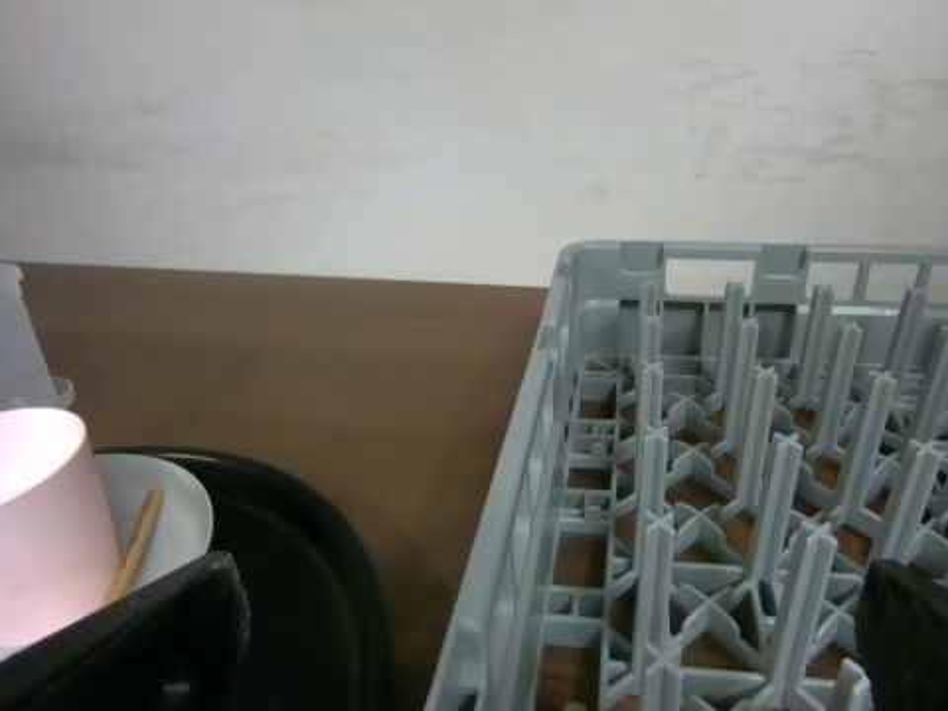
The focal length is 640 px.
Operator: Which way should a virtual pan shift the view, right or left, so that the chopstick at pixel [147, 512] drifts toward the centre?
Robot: left
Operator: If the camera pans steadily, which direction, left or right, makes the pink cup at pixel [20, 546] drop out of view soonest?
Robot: right
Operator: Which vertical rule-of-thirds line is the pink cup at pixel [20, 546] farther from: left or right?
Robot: right
